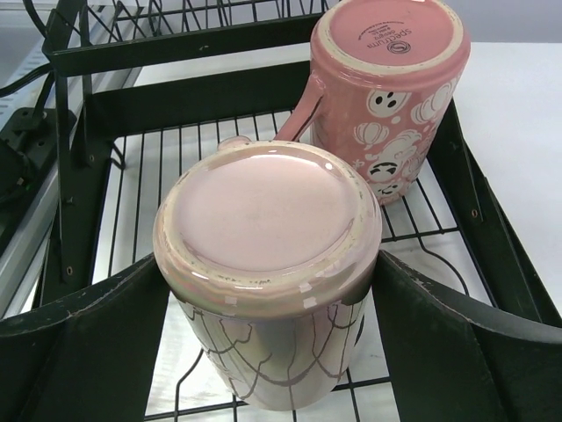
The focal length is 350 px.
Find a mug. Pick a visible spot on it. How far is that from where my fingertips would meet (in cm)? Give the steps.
Where the fingertips would meet: at (272, 260), depth: about 14.9 cm
Mug: at (389, 59), depth: about 17.8 cm
Ahead = object depth - fingertip depth = 17.8 - 14.9 = 2.9 cm
Right of the fingertips: about 6.0 cm
Down from the fingertips: about -10.0 cm
Total distance = sqrt(ahead^2 + right^2 + down^2) = sqrt(2.9^2 + 6.0^2 + (-10.0)^2) = 12.0 cm
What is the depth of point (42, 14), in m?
0.464
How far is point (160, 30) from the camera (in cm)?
43.8
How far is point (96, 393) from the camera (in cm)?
8.8
